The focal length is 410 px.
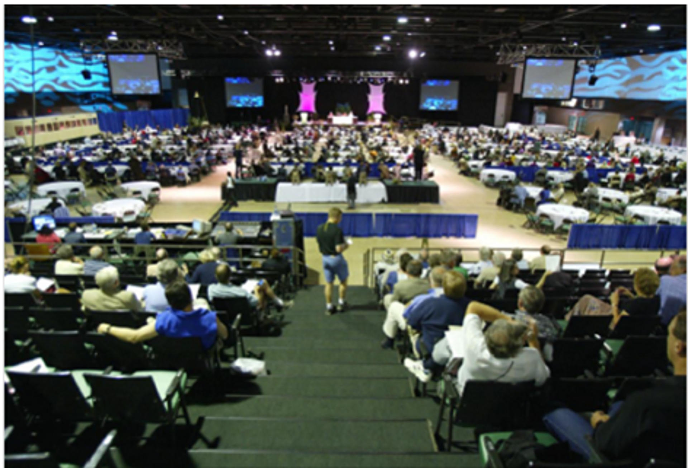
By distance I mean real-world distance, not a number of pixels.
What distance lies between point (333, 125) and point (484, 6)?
21.9m

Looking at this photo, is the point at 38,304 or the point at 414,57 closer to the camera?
the point at 38,304

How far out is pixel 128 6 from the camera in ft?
49.0

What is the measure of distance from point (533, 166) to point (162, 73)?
30.2 metres

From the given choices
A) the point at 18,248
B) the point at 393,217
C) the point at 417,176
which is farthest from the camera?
the point at 417,176

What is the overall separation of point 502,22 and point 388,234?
37.6ft

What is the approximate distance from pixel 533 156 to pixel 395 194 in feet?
34.0

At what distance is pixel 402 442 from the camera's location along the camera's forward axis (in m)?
2.83

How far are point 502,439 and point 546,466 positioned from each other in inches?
26.5

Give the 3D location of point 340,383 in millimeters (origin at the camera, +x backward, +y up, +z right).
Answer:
(-3688, -1348, -28)

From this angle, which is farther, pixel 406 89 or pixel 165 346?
pixel 406 89

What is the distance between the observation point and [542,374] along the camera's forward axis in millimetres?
2629

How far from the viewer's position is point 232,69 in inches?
1398

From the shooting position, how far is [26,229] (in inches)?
166

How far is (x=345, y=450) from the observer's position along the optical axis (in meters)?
2.70

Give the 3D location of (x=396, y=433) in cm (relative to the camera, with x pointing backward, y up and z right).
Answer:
(-290, -142, 37)

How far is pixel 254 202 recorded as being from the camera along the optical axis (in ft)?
48.2

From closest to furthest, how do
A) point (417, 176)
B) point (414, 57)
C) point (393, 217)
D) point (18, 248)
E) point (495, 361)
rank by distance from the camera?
point (495, 361) < point (18, 248) < point (393, 217) < point (417, 176) < point (414, 57)

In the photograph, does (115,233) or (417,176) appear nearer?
(115,233)

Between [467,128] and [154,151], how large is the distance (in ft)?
86.9

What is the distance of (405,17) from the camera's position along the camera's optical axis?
45.7 ft

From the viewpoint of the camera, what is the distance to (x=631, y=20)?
49.2 ft

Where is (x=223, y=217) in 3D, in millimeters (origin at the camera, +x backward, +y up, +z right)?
(-11000, 449, -3249)
